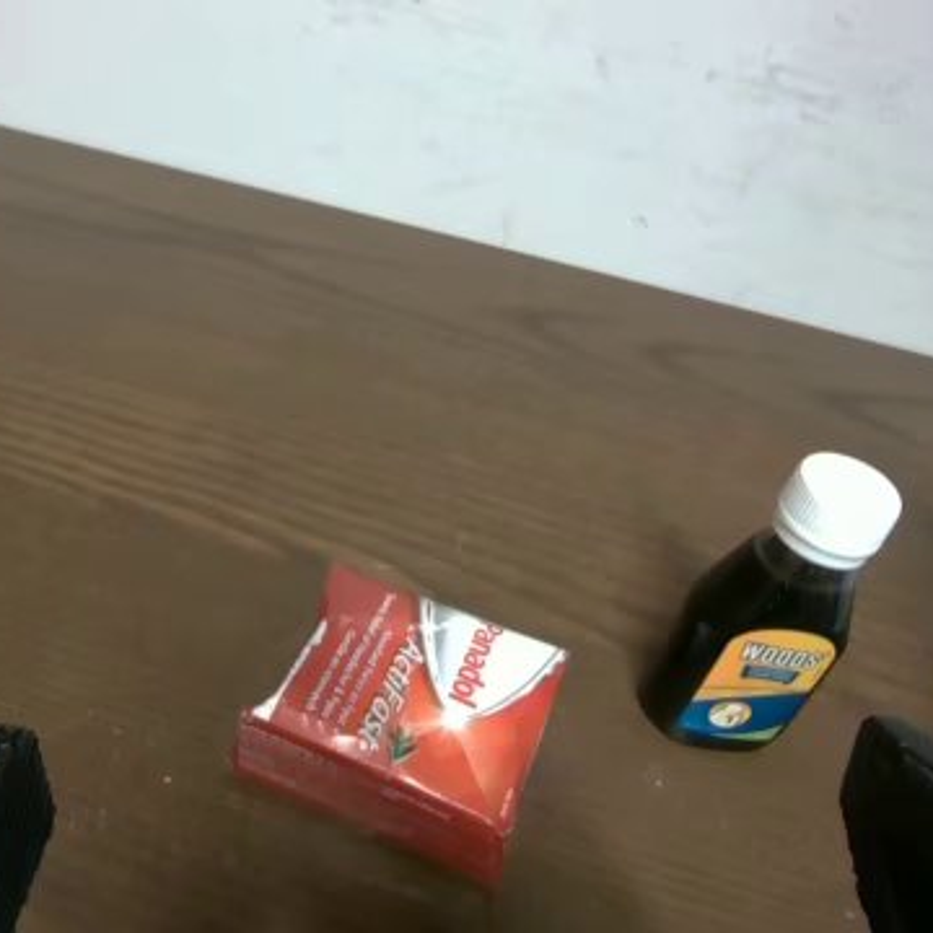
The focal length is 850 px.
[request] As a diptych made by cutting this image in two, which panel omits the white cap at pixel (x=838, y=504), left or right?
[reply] left
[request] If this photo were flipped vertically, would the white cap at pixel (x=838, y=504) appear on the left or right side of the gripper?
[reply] right
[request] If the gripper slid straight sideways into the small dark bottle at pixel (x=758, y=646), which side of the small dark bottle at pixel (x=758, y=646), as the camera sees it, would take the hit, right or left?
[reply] left
